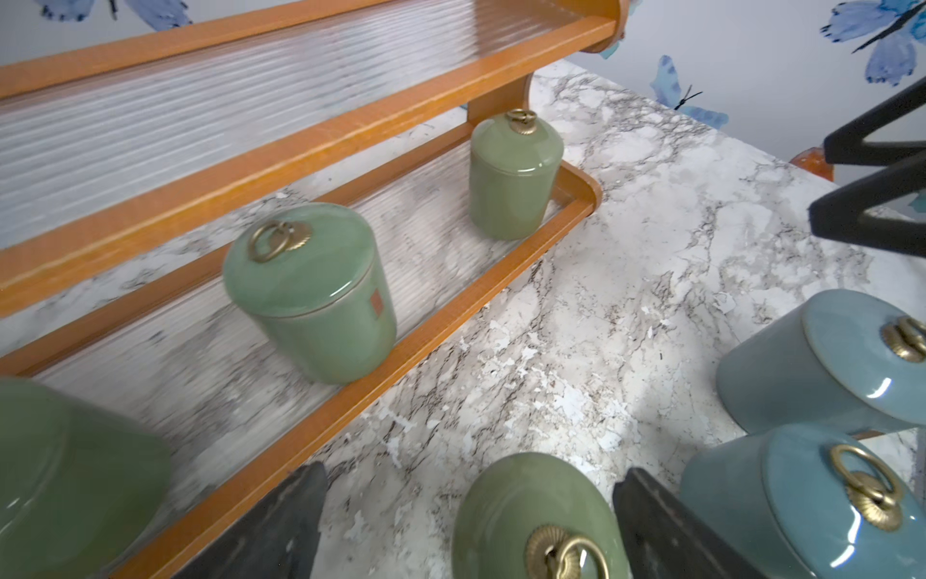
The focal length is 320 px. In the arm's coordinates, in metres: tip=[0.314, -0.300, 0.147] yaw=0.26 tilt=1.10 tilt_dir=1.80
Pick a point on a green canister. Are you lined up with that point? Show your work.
Green canister: at (525, 505)
Going straight down, the gripper lands at: (458, 502)
Error right in the image ≈ 0.028 m
Error up in the image ≈ -0.002 m
Image right, in the arm's axes = (cos(yaw), sin(yaw)) = (cos(0.26), sin(0.26)) = (0.966, 0.257)
Image up, in the arm's axes = (-sin(yaw), cos(yaw)) = (-0.257, 0.966)
Move = error right × image right + error up × image up = 0.028 × (0.966, 0.257) + (-0.002) × (-0.257, 0.966) = (0.028, 0.005) m
Goal = tip + move = (0.314, -0.300) + (0.028, 0.005) = (0.342, -0.295) m
Distance to move = √(0.028² + 0.005²) = 0.028 m
Lined up (within 0.02 m)? 0.028 ≥ 0.02, so no
